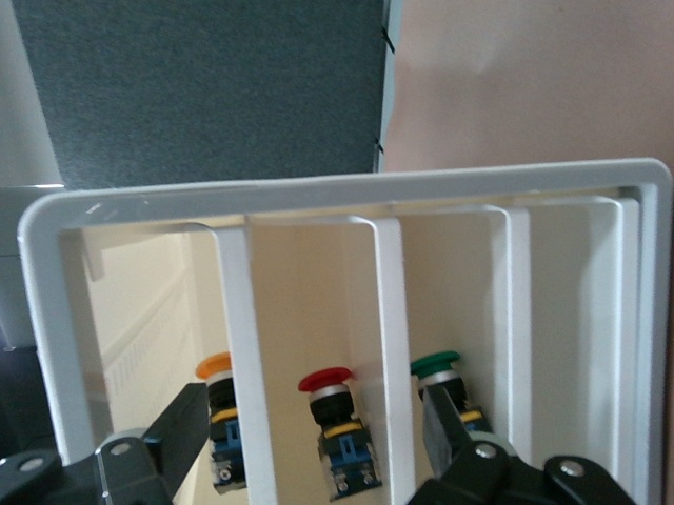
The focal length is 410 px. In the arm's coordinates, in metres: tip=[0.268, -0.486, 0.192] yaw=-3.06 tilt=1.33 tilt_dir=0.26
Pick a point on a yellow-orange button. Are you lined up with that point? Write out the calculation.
Yellow-orange button: pixel (219, 405)
Spot straight below the gripper: right of the image
Gap right in the image: about -0.099 m
Gap up in the image: about -0.056 m
Image right, in the arm's axes = (cos(yaw), sin(yaw)) = (cos(-3.06), sin(-3.06)) = (-0.997, -0.082)
Image up, in the arm's axes = (-sin(yaw), cos(yaw)) = (0.082, -0.997)
Move = gap right * image right + gap up * image up = -0.099 * (-0.997, -0.082) + (-0.056) * (0.082, -0.997) = (0.094, 0.064) m
New position = tip + move = (0.268, -0.486) + (0.094, 0.064) = (0.362, -0.422) m
Length of the move = sqrt(0.094^2 + 0.064^2) = 0.114 m
Lined up (within 0.02 m)? 0.114 >= 0.02, so no
